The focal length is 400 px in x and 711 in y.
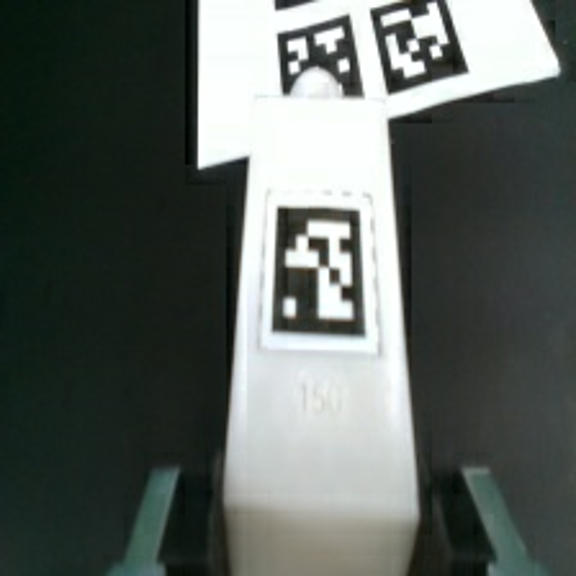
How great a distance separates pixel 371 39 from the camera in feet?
0.836

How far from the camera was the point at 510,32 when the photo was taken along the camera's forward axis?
24.5 cm

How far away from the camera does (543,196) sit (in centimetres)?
20.3

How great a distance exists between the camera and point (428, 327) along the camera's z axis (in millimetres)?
185

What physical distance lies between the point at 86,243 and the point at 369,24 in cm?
18.4

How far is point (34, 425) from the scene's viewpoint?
0.614 feet

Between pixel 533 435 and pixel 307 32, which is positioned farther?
pixel 307 32

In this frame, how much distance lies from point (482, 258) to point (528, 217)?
2.8cm

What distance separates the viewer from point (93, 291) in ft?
0.689

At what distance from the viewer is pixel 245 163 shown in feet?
0.757

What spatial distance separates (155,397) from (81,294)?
5.8cm

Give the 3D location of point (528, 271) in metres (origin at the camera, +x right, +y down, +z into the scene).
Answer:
(0.110, -0.003, 0.190)

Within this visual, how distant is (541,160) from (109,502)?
22.7cm

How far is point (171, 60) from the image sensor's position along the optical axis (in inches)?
10.54

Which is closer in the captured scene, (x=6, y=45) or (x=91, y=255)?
(x=91, y=255)

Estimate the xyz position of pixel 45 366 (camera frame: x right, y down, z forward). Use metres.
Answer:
(-0.120, 0.023, 0.197)

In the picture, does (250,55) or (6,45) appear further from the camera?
(6,45)
